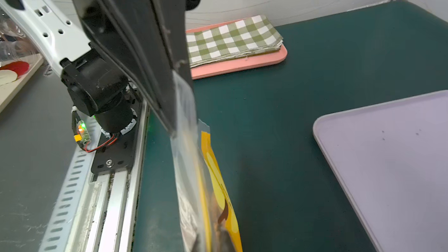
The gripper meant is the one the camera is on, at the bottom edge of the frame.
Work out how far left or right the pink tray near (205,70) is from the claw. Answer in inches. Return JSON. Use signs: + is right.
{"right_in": -0.6}

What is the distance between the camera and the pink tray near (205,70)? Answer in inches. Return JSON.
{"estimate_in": 19.7}

